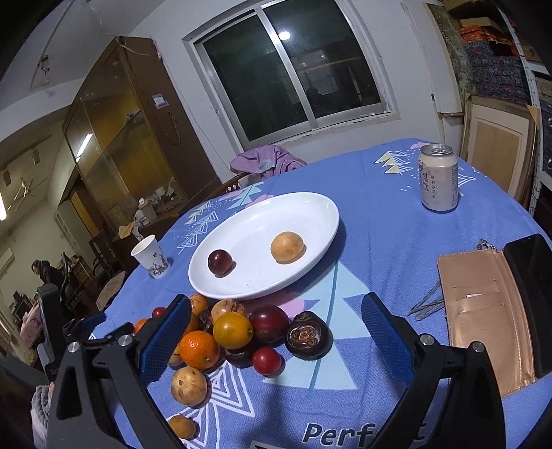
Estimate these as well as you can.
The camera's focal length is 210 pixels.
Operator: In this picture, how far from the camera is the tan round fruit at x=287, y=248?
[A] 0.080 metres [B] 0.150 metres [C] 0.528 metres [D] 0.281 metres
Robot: D
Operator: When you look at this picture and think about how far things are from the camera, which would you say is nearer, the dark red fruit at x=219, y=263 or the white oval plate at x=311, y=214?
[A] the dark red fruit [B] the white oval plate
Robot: A
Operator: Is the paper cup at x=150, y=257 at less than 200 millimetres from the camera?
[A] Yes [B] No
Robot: B
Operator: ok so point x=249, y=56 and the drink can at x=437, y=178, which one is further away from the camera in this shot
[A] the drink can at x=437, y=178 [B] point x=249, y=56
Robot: B
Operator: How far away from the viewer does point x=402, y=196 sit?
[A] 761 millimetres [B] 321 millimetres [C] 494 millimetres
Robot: B
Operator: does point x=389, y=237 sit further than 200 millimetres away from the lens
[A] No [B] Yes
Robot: B
